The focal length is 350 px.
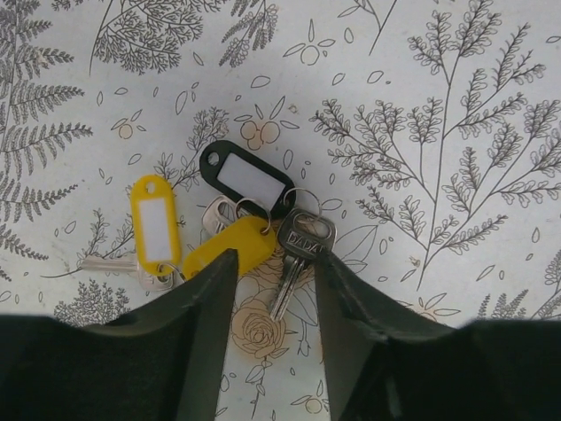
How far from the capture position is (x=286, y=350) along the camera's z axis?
159 millimetres

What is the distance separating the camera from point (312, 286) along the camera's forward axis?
6.09 inches

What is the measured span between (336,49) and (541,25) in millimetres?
78

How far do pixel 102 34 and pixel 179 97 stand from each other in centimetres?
5.1

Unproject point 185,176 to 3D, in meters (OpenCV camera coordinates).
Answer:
(-0.045, -0.016, 0.163)

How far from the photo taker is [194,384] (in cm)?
7.4

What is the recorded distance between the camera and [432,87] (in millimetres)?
139

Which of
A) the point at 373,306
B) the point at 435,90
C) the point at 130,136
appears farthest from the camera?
the point at 130,136

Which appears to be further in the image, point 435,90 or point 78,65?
point 78,65

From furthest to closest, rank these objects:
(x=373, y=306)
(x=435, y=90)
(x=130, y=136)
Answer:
(x=130, y=136) → (x=435, y=90) → (x=373, y=306)

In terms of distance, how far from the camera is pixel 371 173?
14.6 cm

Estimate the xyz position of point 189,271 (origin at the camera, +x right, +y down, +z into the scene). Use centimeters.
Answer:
(-4.2, 2.8, 15.8)

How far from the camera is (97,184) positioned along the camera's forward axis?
0.173 m

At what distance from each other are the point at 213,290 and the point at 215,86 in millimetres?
100

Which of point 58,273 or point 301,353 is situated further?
point 58,273

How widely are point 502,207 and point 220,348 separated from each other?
0.121 metres

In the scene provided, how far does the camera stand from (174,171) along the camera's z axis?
6.46 inches

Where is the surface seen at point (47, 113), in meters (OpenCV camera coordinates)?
(-0.119, -0.049, 0.176)

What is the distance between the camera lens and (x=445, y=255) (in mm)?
143

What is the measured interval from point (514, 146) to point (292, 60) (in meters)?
0.098

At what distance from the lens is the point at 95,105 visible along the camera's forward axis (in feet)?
0.558

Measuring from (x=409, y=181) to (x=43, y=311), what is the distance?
0.651ft

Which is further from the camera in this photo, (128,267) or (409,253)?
(128,267)
